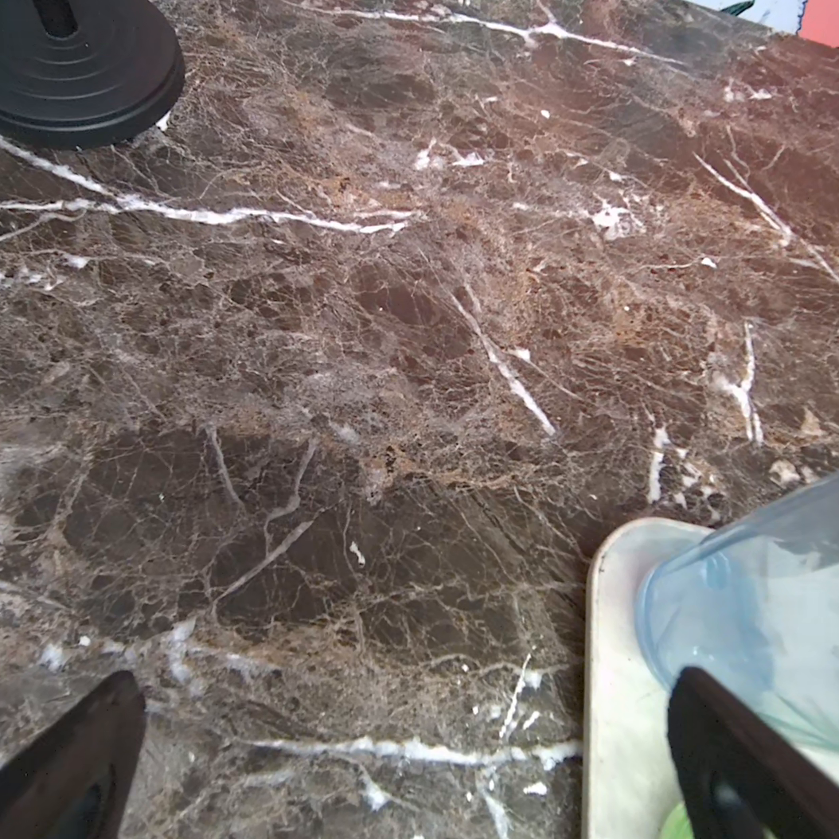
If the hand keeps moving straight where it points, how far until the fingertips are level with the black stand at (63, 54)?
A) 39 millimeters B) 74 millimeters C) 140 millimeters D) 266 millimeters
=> D
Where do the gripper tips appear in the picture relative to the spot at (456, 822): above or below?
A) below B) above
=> B
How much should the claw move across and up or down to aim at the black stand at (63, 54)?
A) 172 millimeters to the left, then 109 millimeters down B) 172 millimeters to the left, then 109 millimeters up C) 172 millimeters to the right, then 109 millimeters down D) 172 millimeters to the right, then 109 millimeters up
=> B
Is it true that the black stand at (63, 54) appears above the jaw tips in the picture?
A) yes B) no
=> A
